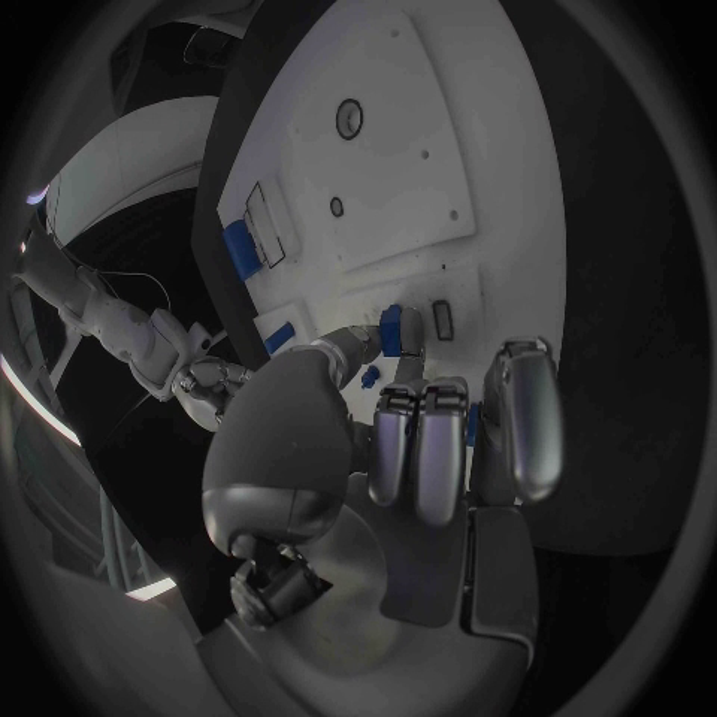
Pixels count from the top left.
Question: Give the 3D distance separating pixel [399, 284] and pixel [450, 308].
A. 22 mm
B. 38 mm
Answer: B.

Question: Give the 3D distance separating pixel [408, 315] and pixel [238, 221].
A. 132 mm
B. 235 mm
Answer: B.

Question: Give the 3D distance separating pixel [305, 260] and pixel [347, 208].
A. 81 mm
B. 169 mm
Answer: A.

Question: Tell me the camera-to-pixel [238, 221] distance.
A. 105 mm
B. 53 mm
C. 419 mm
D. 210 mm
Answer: D.

